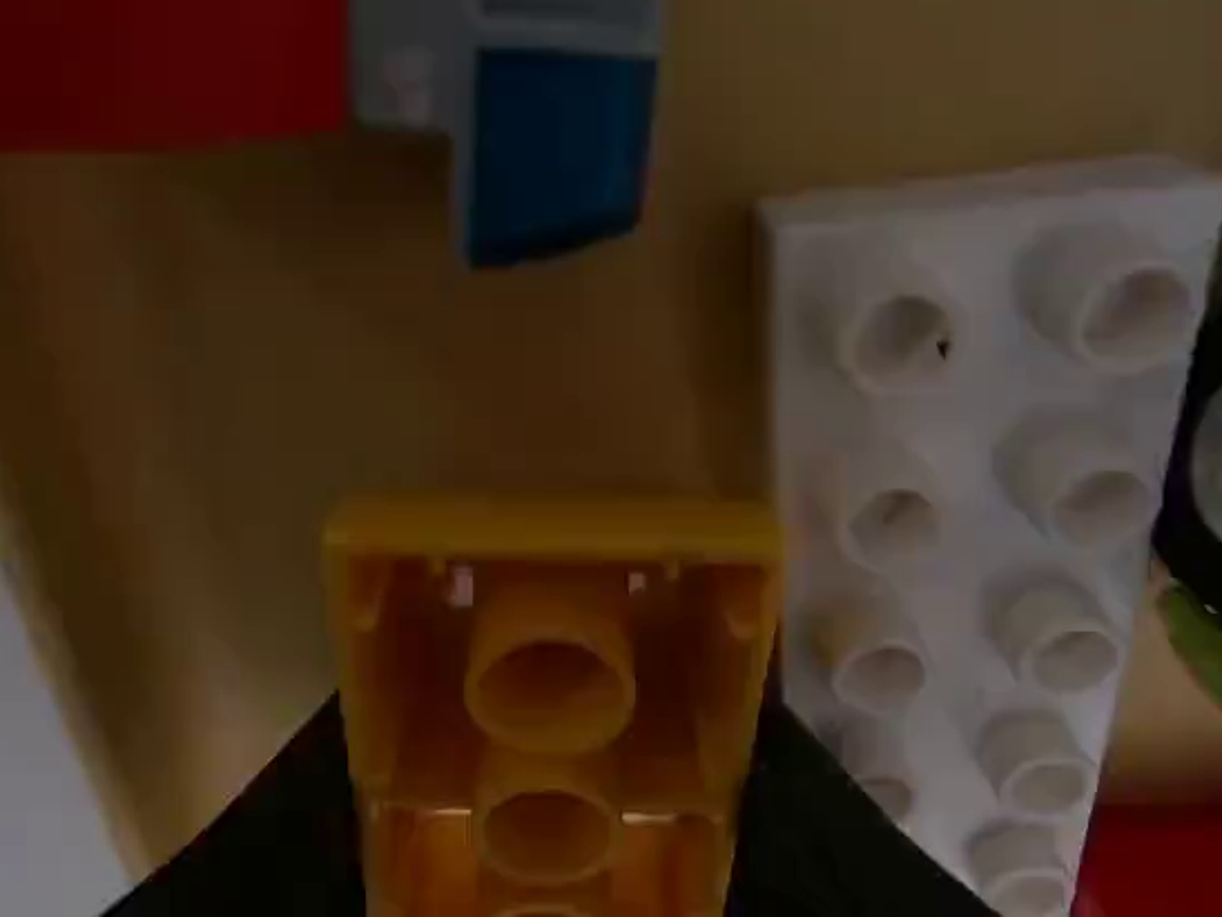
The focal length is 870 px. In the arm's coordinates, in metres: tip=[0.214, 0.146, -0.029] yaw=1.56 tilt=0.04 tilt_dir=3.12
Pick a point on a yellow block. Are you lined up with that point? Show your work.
Yellow block: at (549, 594)
Where the gripper would land: (549, 706)
Error right in the picture ≈ 0.001 m
Error up in the picture ≈ 0.029 m
Picture right, in the arm's axes = (cos(yaw), sin(yaw)) = (cos(1.56), sin(1.56)) = (0.011, 1.000)
Picture up, in the arm's axes = (-sin(yaw), cos(yaw)) = (-1.000, 0.011)
Move = error right × picture right + error up × picture up = 0.001 × (0.011, 1.000) + 0.029 × (-1.000, 0.011) = (-0.029, 0.001) m
Target = tip + move = (0.214, 0.146) + (-0.029, 0.001) = (0.185, 0.147) m
Length of the move = √((-0.029)² + 0.001²) = 0.029 m
Lined up (within 0.02 m)? 0.029 ≥ 0.02, so no
